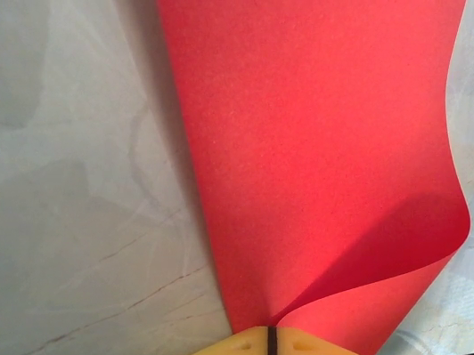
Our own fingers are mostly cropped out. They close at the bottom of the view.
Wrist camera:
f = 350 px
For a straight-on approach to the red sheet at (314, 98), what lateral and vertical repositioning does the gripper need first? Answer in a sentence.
Adjust 9 mm to the right and 61 mm up.
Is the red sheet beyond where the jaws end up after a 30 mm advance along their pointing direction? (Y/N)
N.
